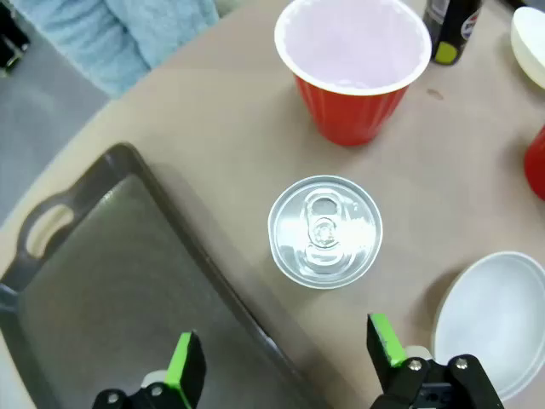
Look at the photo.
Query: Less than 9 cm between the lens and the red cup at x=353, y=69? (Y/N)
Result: N
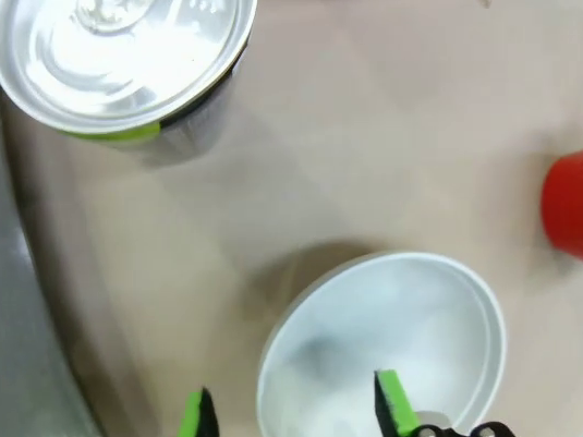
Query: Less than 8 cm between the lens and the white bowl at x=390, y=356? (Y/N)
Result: N
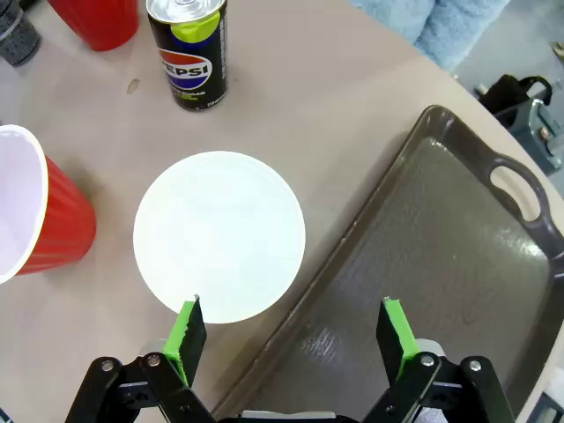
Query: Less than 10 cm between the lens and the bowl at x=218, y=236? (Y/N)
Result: N
